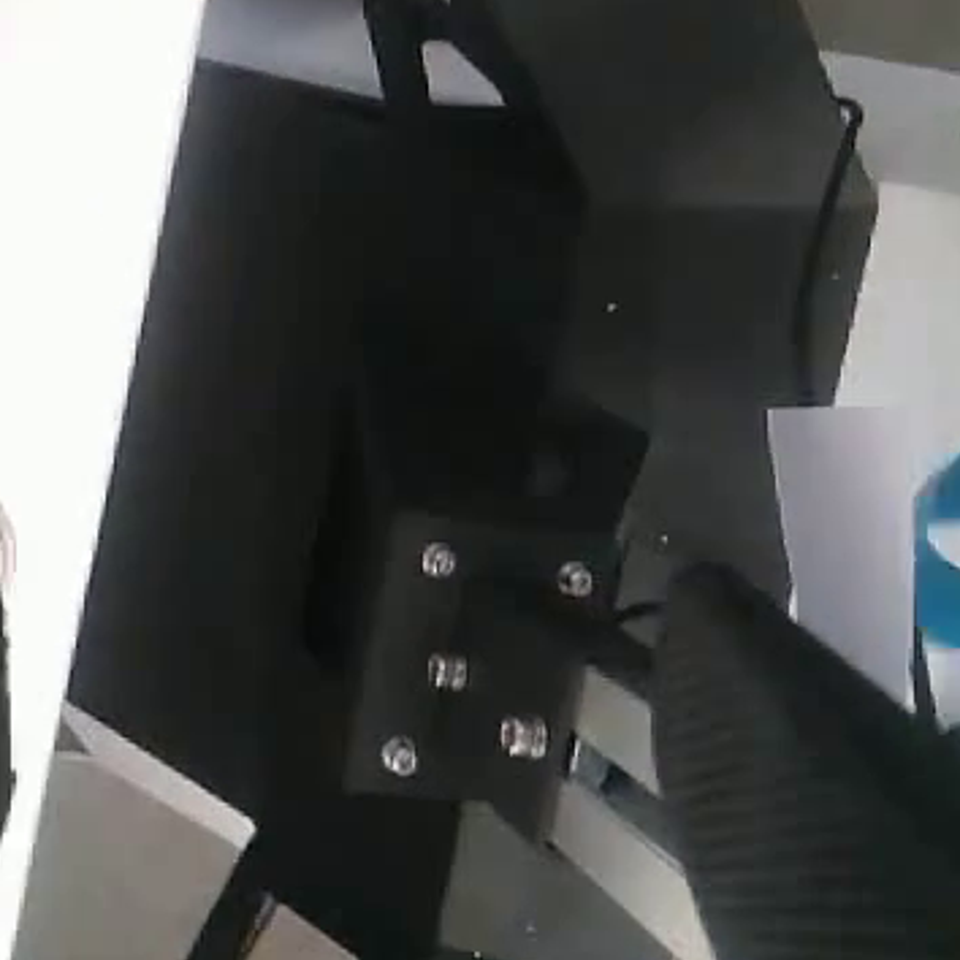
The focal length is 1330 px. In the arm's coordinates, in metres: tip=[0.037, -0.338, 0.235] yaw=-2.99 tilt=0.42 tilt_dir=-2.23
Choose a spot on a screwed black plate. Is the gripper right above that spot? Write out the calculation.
Screwed black plate: at (486, 665)
Going straight down, the gripper lands at: (55, 380)
Gap right in the picture ≈ 0.102 m
Gap up in the picture ≈ -0.071 m
Picture right, in the arm's axes = (cos(yaw), sin(yaw)) = (cos(-2.99), sin(-2.99)) = (-0.989, -0.151)
Picture up, in the arm's axes = (-sin(yaw), cos(yaw)) = (0.151, -0.989)
Move = gap right * picture right + gap up * picture up = 0.102 * (-0.989, -0.151) + (-0.071) * (0.151, -0.989) = (-0.112, 0.055) m
New position = tip + move = (0.037, -0.338) + (-0.112, 0.055) = (-0.075, -0.283) m
Length of the move = sqrt((-0.112)^2 + 0.055^2) = 0.125 m
Lined up (within 0.02 m)? 0.125 >= 0.02, so no
